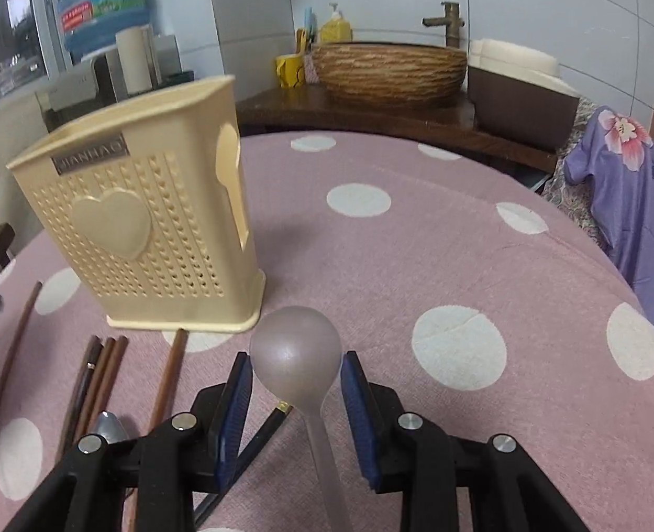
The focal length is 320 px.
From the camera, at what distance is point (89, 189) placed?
13.4cm

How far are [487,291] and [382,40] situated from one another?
0.970 metres

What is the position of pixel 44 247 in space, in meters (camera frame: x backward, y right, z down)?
(-0.322, -0.391, -0.032)

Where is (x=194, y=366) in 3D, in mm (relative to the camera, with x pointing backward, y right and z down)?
(-195, -88, 67)

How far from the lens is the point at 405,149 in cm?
45.0

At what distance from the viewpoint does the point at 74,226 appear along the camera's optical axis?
14.9 centimetres

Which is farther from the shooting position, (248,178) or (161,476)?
(248,178)

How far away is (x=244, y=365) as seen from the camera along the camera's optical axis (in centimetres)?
10.8

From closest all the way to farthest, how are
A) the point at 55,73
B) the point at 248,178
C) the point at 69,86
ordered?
the point at 248,178, the point at 69,86, the point at 55,73

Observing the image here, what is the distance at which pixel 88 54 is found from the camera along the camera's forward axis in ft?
1.828

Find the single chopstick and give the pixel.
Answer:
[6,370]

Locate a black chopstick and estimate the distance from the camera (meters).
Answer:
(255, 444), 0.153 meters

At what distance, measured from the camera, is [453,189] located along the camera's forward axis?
355 mm

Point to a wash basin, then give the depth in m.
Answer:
[389, 69], 0.556 m

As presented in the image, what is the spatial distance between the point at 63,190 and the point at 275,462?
0.633 ft

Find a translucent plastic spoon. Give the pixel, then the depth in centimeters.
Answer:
[297,349], 12.6 centimeters

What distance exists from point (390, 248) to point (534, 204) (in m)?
0.219

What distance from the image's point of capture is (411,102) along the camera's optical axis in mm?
621

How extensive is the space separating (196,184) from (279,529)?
17.5cm

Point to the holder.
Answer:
(140, 239)

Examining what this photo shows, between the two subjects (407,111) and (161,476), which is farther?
(407,111)

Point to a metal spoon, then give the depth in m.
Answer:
(109, 428), 0.139 m

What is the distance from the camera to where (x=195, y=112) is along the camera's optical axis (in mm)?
117
